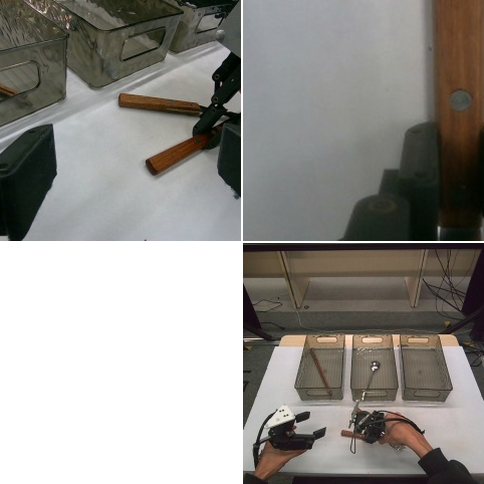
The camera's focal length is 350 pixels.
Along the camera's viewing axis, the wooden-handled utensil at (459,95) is 8 centimetres out.
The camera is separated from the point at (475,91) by 8 centimetres.
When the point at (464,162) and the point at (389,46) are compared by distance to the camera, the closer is the point at (464,162).
